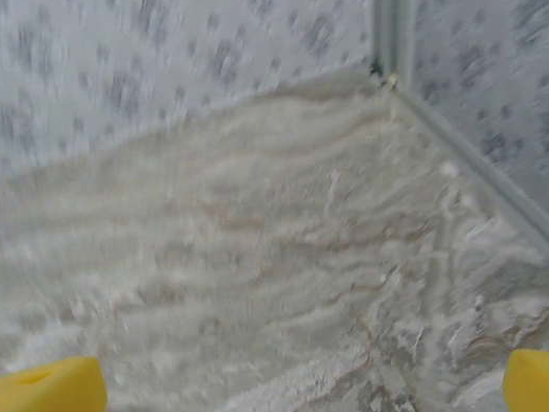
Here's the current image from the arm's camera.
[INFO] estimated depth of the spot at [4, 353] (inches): 11.7
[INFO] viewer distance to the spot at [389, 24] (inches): 18.8
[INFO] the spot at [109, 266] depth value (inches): 13.3
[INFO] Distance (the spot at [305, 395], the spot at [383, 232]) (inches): 5.3
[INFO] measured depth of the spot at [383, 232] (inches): 12.2
